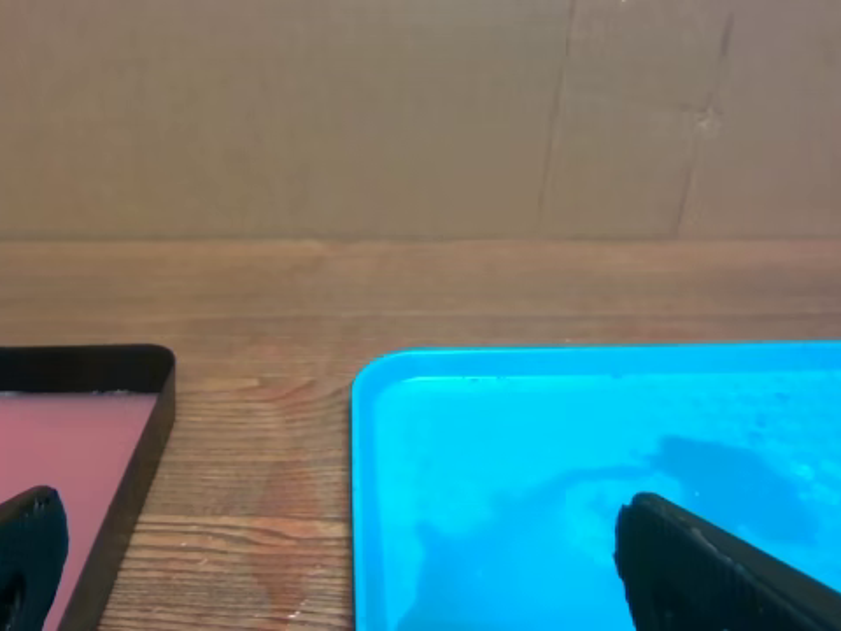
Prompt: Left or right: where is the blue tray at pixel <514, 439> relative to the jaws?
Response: right

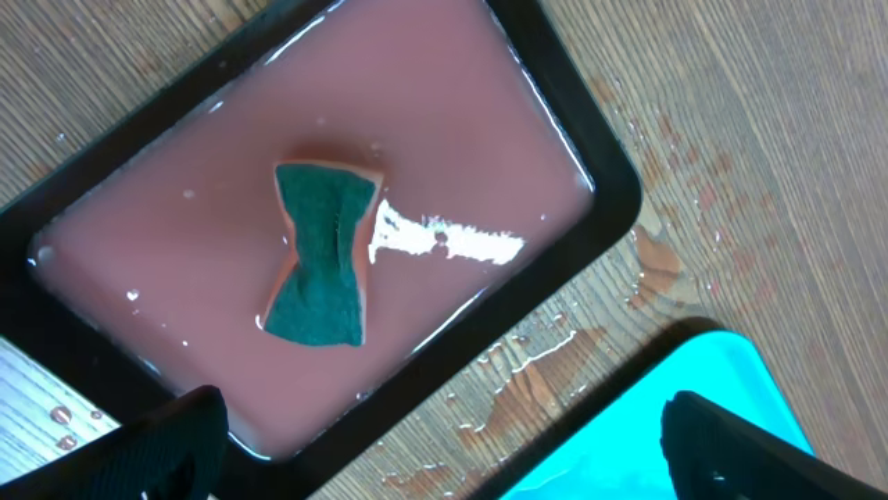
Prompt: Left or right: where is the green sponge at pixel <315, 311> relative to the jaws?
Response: left

